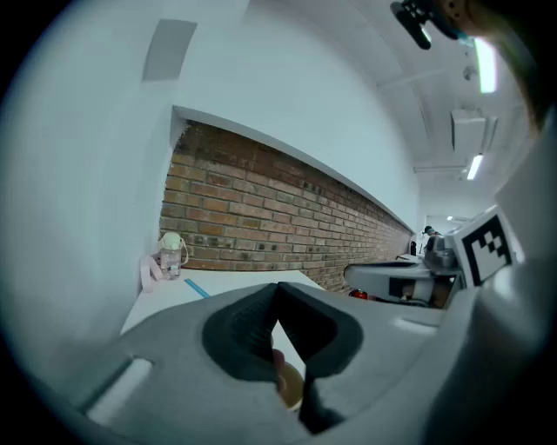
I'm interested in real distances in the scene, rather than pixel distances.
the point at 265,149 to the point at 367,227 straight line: 135.1 cm
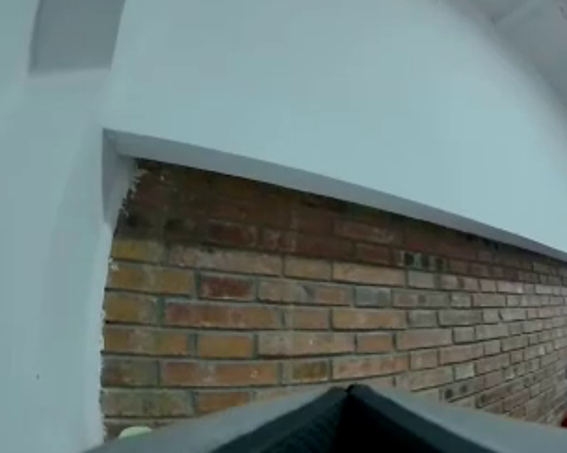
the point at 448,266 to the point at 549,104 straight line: 192.5 cm
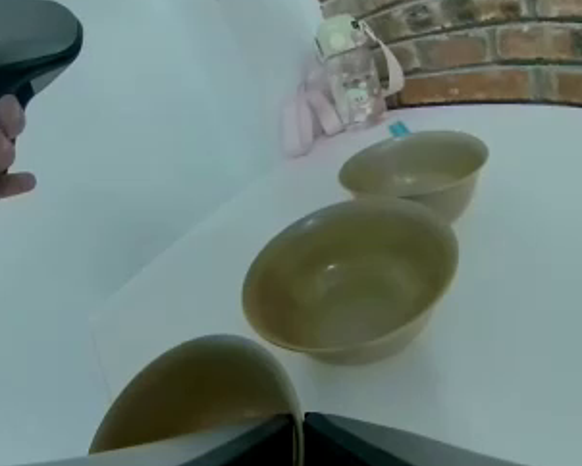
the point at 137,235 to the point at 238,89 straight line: 28.9 cm
